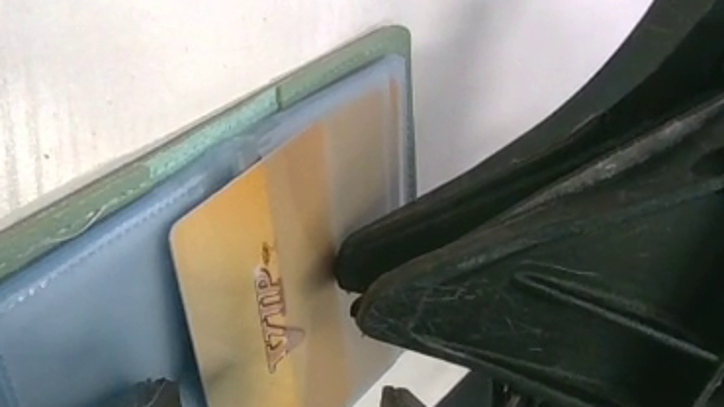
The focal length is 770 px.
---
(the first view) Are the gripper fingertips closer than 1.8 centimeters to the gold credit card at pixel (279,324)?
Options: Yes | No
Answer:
No
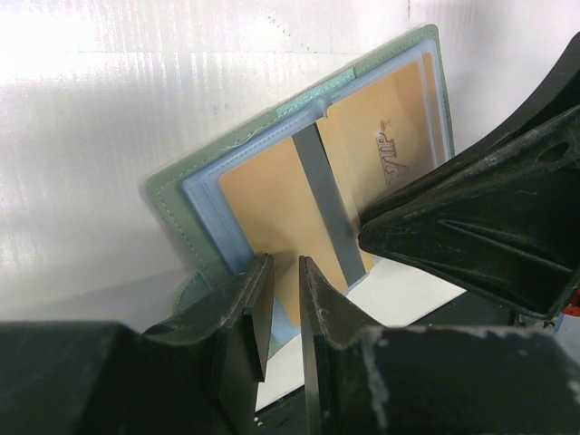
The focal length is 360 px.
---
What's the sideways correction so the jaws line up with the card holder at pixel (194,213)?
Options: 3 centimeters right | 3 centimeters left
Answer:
3 centimeters left
